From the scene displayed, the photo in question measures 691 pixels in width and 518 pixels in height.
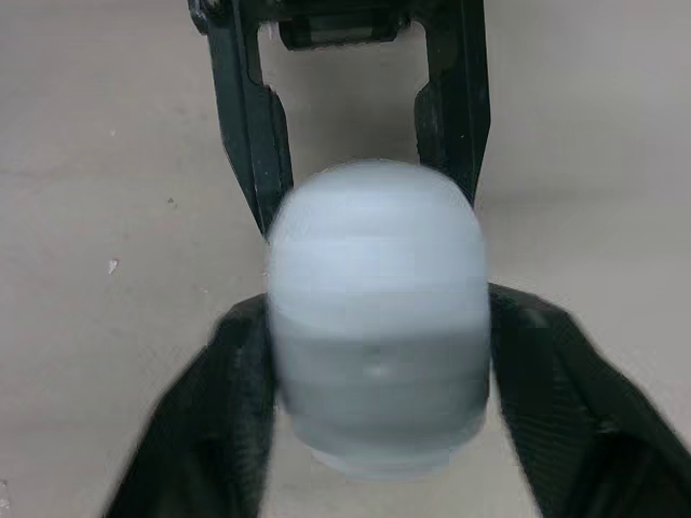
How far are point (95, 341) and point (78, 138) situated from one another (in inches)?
3.30

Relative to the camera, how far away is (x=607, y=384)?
6.4cm

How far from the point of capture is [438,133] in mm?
114

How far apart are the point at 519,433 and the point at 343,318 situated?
0.124 ft

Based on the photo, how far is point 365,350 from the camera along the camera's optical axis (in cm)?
7.5

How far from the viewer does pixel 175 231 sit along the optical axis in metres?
0.18

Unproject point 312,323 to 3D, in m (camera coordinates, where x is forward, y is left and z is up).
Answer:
(0.078, 0.006, -0.012)

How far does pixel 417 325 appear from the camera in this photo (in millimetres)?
75

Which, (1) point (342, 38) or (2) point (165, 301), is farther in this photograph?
(2) point (165, 301)

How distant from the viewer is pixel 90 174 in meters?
0.17

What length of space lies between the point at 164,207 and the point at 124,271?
32 millimetres

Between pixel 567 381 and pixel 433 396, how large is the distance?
2.3 cm

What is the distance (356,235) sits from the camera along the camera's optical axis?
77 mm

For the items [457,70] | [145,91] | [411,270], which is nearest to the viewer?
[411,270]

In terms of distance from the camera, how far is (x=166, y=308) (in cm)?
18.0

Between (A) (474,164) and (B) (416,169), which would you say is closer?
(B) (416,169)

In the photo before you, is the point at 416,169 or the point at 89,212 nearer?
the point at 416,169

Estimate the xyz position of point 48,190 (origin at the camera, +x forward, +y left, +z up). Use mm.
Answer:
(169, 120, 28)

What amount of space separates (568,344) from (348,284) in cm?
3.8

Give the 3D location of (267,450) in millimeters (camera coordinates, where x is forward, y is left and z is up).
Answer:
(77, 15, -35)

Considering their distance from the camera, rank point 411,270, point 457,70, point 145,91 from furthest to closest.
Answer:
point 145,91 → point 457,70 → point 411,270

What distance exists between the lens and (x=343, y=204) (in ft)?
0.26

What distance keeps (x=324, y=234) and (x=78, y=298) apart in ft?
0.48
